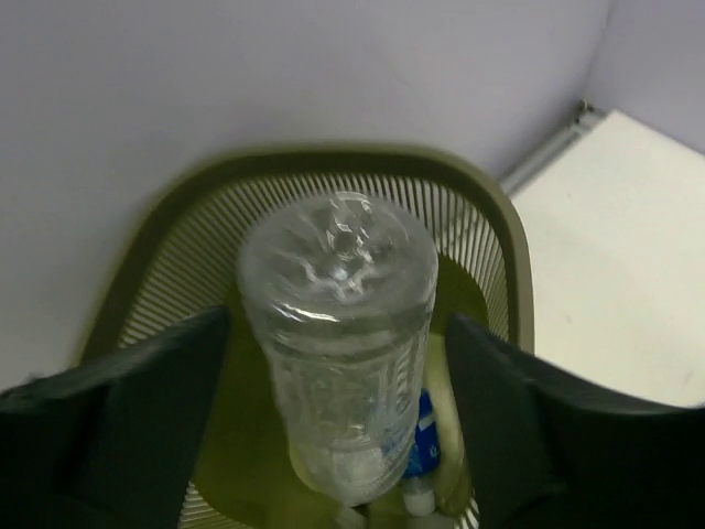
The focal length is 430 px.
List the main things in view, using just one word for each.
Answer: bottle, bin, gripper, wall, table
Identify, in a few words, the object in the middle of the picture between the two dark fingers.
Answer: a clear plastic bottle
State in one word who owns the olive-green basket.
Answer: Unknown
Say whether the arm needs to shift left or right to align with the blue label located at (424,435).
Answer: right
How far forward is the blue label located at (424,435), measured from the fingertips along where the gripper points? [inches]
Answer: 2.3 in
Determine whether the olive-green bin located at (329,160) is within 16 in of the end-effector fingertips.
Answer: yes
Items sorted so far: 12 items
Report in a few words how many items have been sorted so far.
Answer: 12 items
